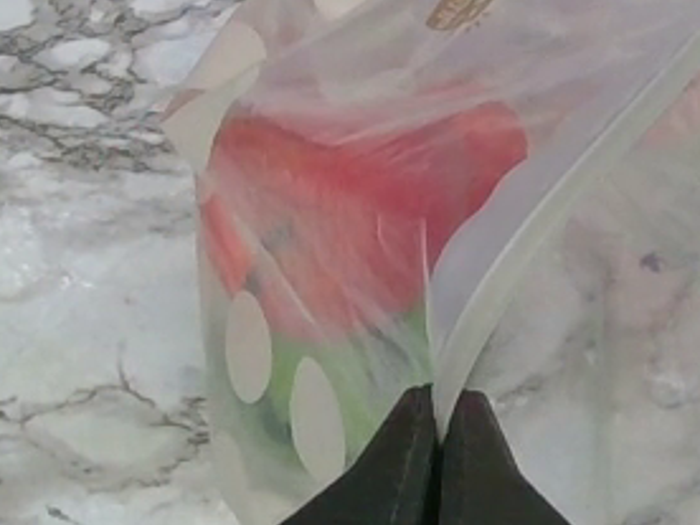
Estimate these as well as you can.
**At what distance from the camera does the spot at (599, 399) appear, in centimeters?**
40.2 centimeters

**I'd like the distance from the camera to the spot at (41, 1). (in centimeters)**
38.6 centimeters

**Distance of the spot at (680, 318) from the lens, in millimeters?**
400 millimeters

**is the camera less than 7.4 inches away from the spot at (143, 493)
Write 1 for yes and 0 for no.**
0

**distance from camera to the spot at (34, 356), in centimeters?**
39.6 centimeters

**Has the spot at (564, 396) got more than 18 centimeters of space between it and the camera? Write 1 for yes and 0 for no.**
1

